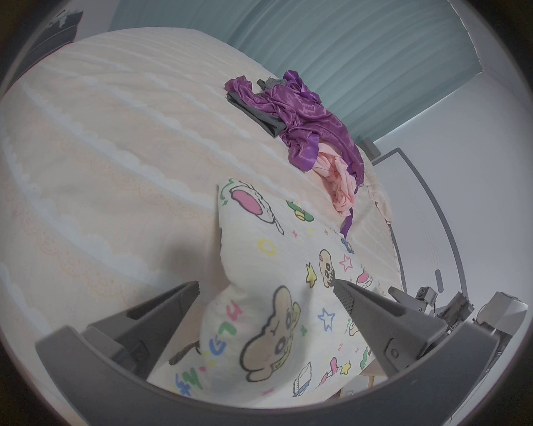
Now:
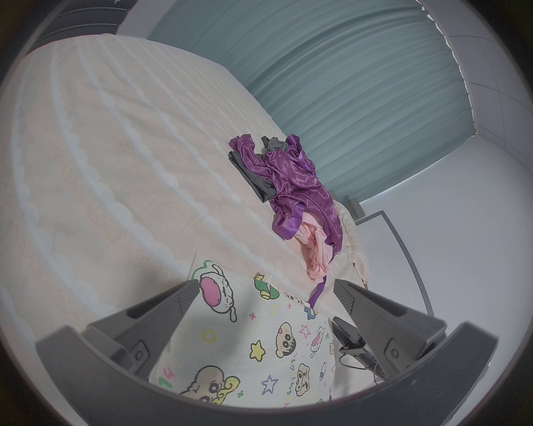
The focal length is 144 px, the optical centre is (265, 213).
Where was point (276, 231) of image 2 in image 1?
[294, 163]
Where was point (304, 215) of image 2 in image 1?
[320, 144]
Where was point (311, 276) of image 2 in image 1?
[337, 209]
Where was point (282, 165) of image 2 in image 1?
[286, 98]
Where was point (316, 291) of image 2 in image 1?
[345, 224]
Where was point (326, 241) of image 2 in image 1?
[348, 170]
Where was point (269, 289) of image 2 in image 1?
[303, 211]
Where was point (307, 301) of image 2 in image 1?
[340, 232]
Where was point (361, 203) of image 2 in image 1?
[375, 142]
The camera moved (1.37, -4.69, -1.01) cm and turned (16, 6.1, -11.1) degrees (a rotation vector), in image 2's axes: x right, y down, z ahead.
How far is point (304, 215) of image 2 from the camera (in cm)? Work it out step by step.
Match in image 1: (320, 144)
Lens distortion: too large to triangulate
Depth by eye: about 34.9 cm
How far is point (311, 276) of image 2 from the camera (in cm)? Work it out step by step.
Match in image 1: (337, 209)
Lens distortion: too large to triangulate
Depth by eye: about 32.7 cm
